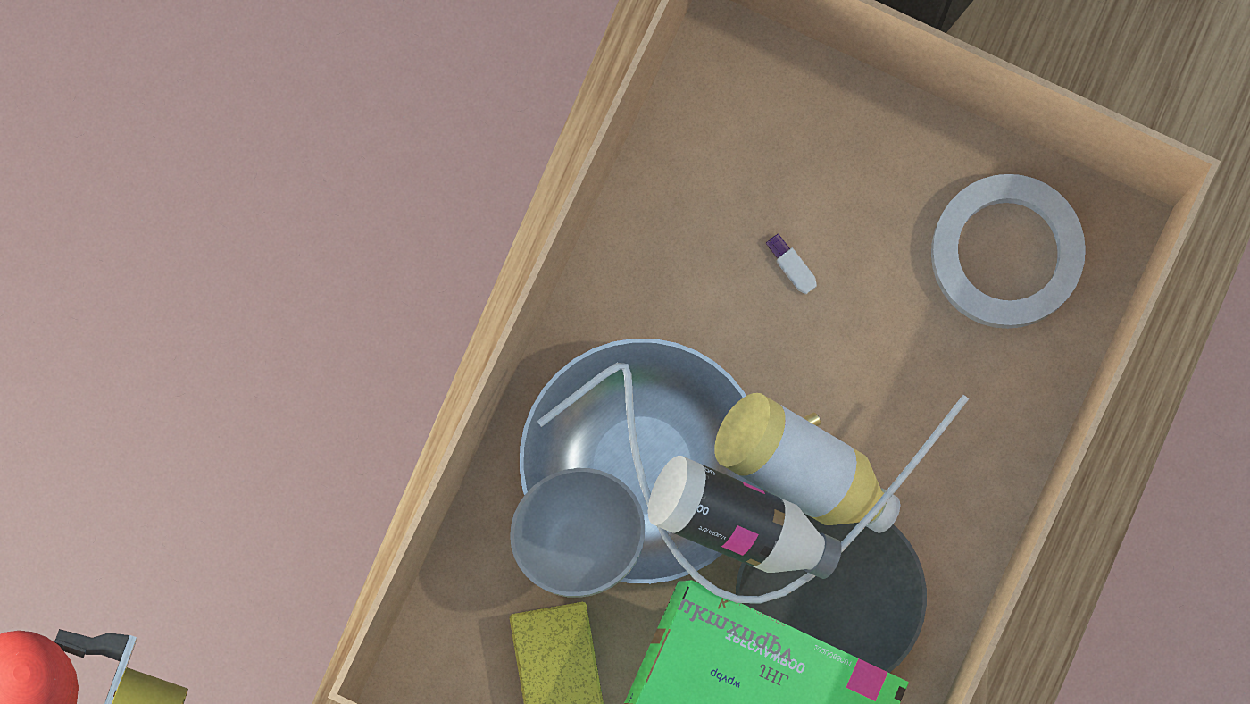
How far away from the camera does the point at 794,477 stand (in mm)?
3098

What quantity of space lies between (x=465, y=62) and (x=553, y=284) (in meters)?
0.919

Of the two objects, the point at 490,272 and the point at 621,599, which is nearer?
the point at 621,599

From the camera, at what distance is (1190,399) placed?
4.058m

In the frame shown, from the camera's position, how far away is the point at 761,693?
3111 mm

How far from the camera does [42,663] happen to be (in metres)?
3.059

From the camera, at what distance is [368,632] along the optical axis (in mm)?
3010

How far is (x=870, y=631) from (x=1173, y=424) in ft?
3.019

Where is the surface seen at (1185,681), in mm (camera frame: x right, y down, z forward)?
(518, 304, 4031)

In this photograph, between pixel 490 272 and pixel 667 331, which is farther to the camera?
pixel 490 272

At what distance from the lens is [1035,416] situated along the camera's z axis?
3.228 meters

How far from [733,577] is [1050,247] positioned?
1.117ft

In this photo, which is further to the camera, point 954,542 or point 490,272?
point 490,272

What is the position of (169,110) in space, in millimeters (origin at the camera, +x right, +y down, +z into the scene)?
(-428, -227, 4089)

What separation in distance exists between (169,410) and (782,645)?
3.598ft

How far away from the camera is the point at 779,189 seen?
324.6 cm

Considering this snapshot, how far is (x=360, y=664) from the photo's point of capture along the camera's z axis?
3.072 metres
